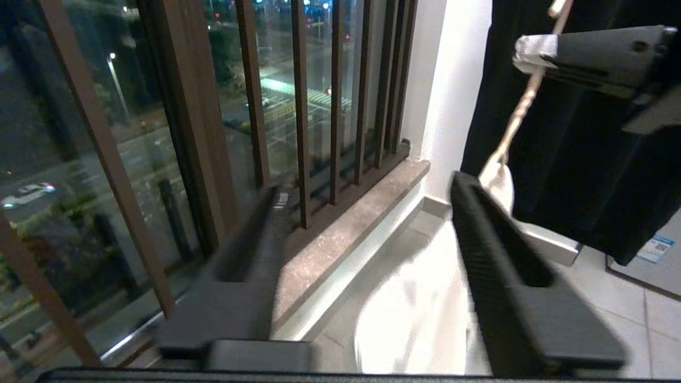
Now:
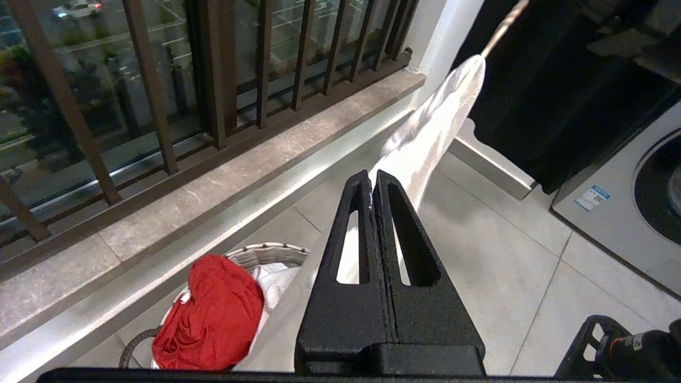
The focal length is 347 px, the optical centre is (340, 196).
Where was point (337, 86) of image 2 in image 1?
[344, 192]
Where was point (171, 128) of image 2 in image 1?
[171, 281]
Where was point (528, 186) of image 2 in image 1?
[573, 249]
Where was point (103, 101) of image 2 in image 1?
[90, 269]
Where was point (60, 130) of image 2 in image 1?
[39, 316]
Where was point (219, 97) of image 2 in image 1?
[222, 235]
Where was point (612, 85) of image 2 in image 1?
[668, 128]
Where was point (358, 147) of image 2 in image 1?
[378, 248]
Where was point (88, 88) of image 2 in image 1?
[71, 260]
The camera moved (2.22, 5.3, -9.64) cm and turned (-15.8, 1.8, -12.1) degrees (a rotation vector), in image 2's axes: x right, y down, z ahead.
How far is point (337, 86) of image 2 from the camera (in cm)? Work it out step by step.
Match in image 1: (344, 192)
Lens distortion: small
Without the rotation = (344, 192) rotated by (15.8, -1.8, 12.1) degrees = (344, 94)
Disparity in y = 94 - 86 = 8 px, too small to triangulate
Depth ≈ 108.8 cm
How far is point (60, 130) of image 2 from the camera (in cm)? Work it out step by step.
Match in image 1: (39, 316)
Lens distortion: small
Without the rotation = (39, 316) rotated by (15.8, -1.8, 12.1) degrees = (21, 153)
Disparity in x = 21 - 60 = -39 px
Pixels from centre = 21 - 340 = -319 px
Depth = (focal length × move right - pixels from centre × move ahead) / disparity = (347 × 2.22 - (-319) × (-9.64)) / (-39) = (770.34 - 3075.16) / (-39) = -2304.82 / (-39) = 59.1 cm
